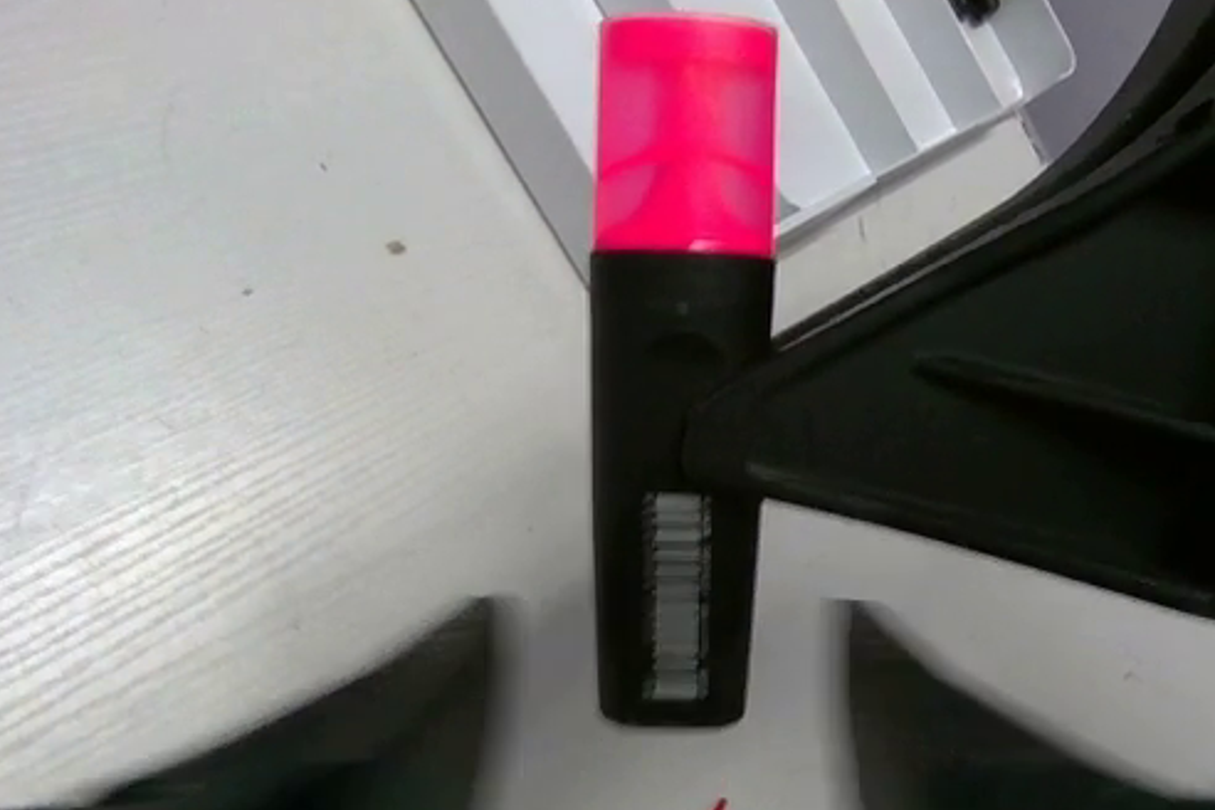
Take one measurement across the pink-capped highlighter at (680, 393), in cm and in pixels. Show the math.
True size ~ 10.3 cm
Endpoints: (677, 725), (685, 16)
Apparent size = sqrt((685 - 677)**2 + (725 - 16)**2) = 709 px
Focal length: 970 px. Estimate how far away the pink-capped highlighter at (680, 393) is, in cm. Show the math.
Depth = focal length * true size / apparent size = 970 * 10.3 / 709 = 14.1 cm
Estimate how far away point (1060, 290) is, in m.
0.134
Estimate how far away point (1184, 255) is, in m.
0.132
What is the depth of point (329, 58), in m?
0.354
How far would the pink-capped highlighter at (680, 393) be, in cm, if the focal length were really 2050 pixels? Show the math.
Depth = focal length * true size / apparent size = 2050 * 10.3 / 709 = 29.8 cm
